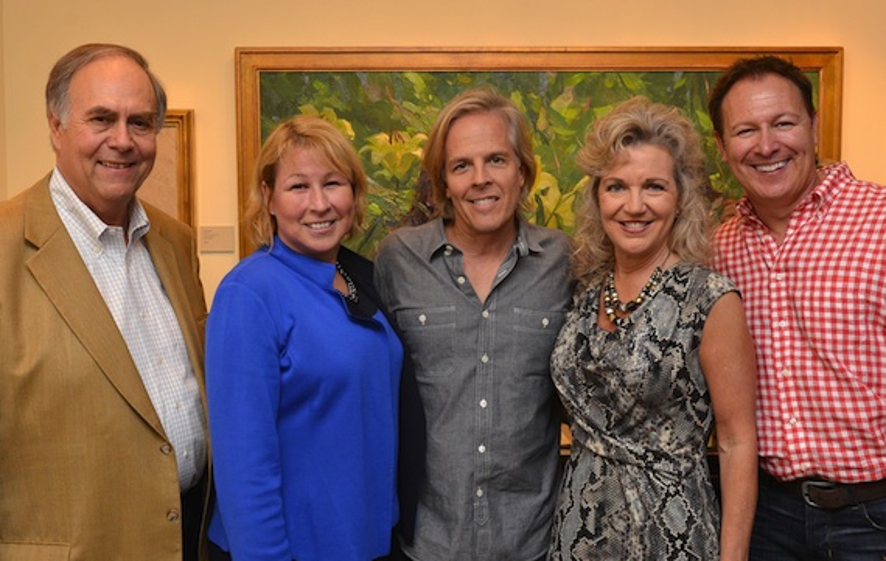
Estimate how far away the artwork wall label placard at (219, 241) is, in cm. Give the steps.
Edge pixels: (198, 239), (235, 239)
True size ~ 15.3 cm
Apparent size = 235 - 198 = 37 px
Focal length ~ 800 px
Distance = focal length * true size / apparent size = 800 * 15.3 / 37 = 330.8 cm
